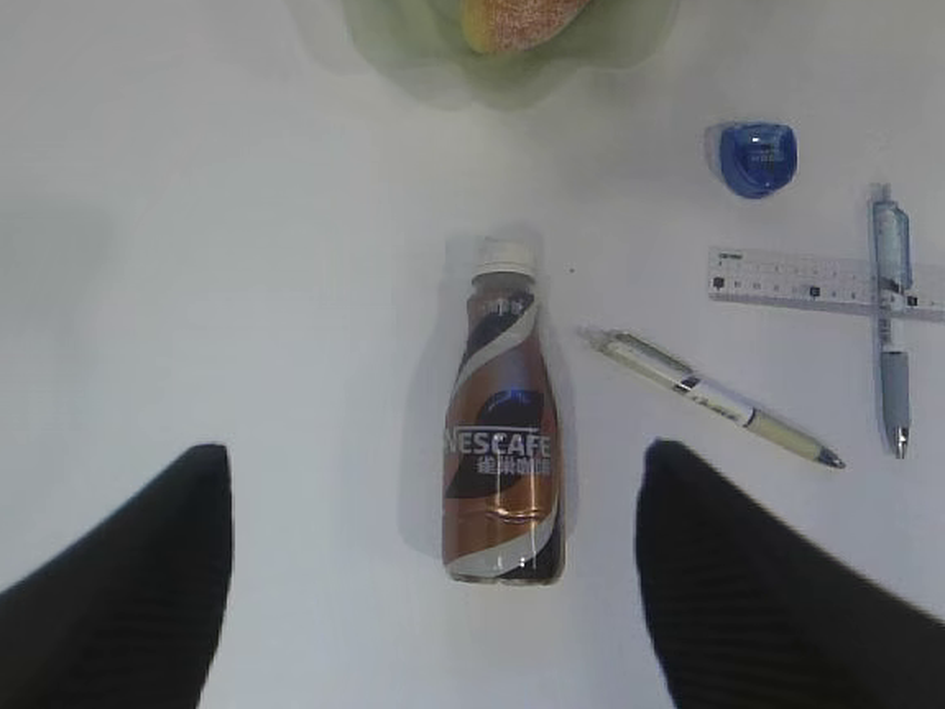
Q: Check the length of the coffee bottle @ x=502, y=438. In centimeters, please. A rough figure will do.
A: around 16 centimeters
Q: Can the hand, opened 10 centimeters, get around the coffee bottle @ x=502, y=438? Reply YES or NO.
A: YES
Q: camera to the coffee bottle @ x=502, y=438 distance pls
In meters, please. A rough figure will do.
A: around 0.37 meters
